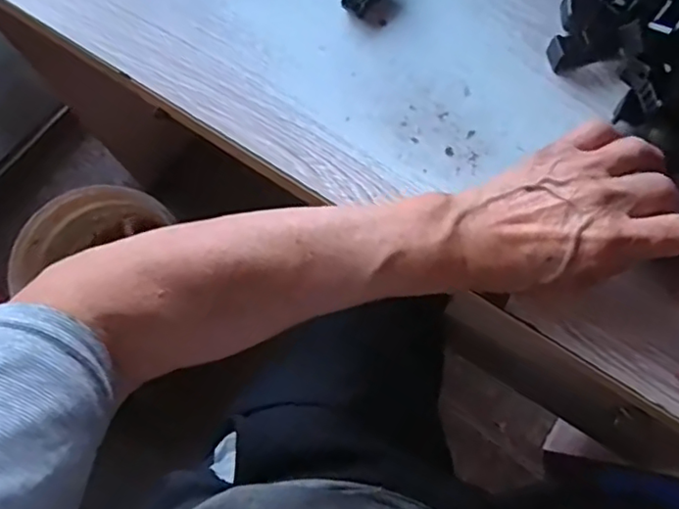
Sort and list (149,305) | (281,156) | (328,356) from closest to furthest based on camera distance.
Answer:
(149,305)
(281,156)
(328,356)

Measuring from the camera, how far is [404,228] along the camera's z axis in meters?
0.35

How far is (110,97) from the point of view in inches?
47.38

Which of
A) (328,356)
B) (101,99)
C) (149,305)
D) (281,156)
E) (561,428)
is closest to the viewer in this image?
(149,305)

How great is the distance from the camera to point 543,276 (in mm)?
338

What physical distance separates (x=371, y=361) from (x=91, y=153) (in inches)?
35.35

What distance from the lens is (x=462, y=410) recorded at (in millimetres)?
1043

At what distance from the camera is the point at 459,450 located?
105.3cm

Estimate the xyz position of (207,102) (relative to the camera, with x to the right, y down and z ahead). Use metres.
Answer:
(-0.093, -0.108, 0.421)

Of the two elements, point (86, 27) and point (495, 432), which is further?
point (495, 432)

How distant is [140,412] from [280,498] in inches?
12.71

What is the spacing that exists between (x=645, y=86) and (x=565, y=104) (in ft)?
0.17

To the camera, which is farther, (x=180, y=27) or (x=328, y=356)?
(x=328, y=356)

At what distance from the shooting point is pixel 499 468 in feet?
3.51

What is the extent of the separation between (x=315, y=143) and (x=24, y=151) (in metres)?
0.96

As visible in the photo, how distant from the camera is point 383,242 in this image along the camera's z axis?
0.34 metres

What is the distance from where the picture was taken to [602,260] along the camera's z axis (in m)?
0.33

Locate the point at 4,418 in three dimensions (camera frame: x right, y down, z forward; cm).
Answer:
(-14.0, 6.8, 25.6)

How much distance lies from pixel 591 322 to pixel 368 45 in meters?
0.25

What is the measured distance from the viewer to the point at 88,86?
1.18 meters

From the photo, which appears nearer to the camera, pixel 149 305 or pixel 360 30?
pixel 149 305

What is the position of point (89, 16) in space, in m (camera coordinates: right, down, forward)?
(-0.190, -0.182, 0.452)

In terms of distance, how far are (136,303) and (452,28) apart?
11.74 inches
